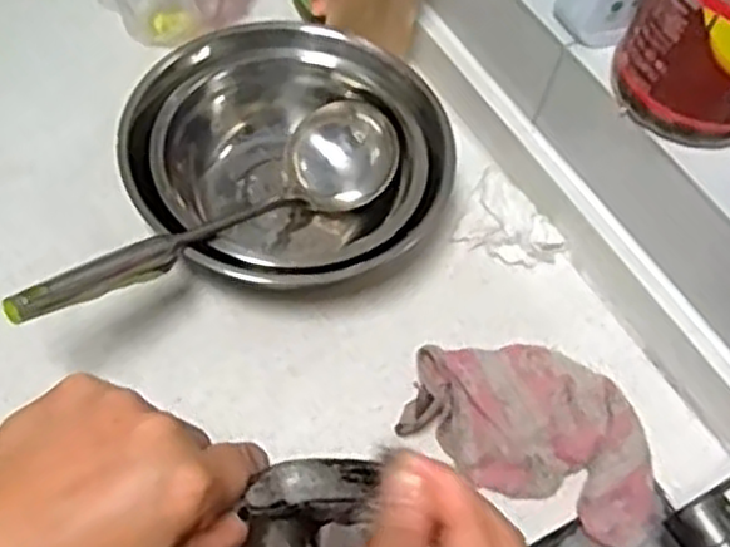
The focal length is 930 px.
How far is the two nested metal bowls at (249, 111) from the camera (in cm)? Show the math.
Edge pixels: (115, 153), (456, 153)
True span ≈ 26.3 cm
Apparent span = 456 - 115 = 341 px
Distance from the camera = focal length * true span / apparent span = 930 * 26.3 / 341 = 71.7 cm
